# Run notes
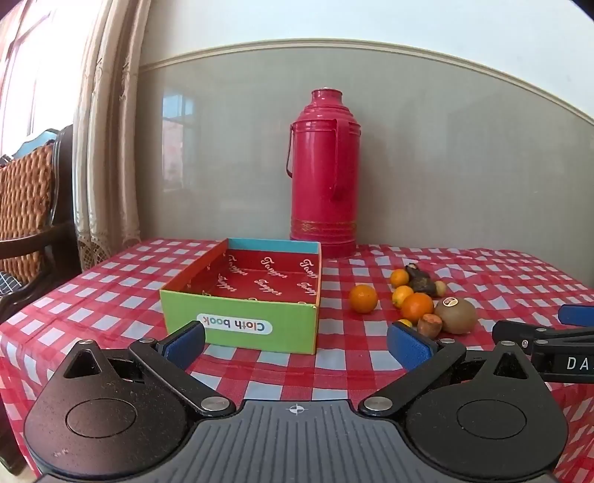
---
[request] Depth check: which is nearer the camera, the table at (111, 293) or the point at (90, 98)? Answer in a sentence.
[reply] Looking at the table at (111, 293) and the point at (90, 98), what sits nearer the lens is the table at (111, 293).
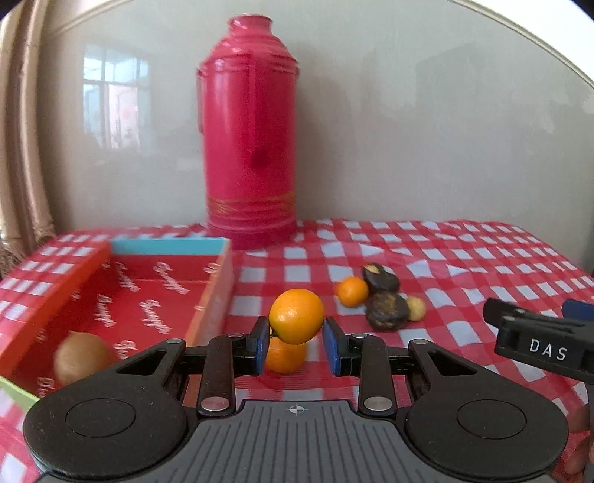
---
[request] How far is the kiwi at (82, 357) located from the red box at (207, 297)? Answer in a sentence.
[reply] In the real scene, the kiwi at (82, 357) and the red box at (207, 297) are separated by 11.3 centimetres, point to point.
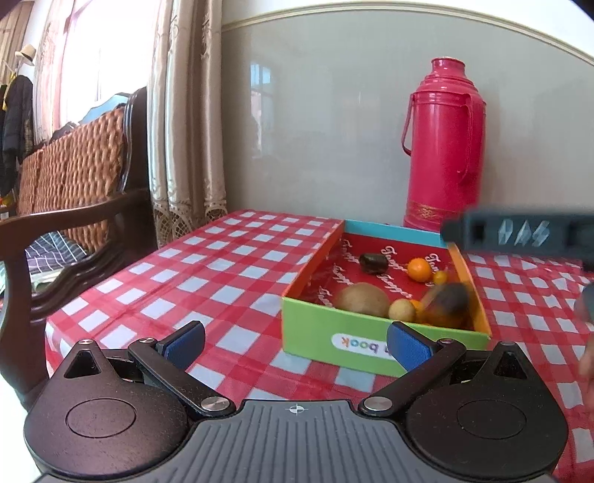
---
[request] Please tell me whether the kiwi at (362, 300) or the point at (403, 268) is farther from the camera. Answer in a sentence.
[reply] Out of the kiwi at (362, 300) and the point at (403, 268), the one further from the camera is the point at (403, 268).
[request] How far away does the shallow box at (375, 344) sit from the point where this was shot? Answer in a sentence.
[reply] The camera sees the shallow box at (375, 344) at a depth of 18.8 centimetres.
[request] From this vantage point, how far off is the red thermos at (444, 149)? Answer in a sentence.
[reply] In this image, the depth of the red thermos at (444, 149) is roughly 38.1 centimetres.
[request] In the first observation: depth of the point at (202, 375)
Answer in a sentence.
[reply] The distance from the camera to the point at (202, 375) is 22.2 centimetres.
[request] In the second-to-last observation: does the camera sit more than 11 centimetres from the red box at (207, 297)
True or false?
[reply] true
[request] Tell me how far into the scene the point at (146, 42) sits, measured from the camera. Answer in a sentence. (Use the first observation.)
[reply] Along the camera's viewing axis, the point at (146, 42) is 58.3 centimetres out.
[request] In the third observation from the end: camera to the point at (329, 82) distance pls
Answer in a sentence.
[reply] Judging by eye, the point at (329, 82) is 59.0 centimetres from the camera.
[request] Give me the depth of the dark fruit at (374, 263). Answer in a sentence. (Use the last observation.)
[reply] Seen from the camera, the dark fruit at (374, 263) lies at a depth of 34.8 centimetres.
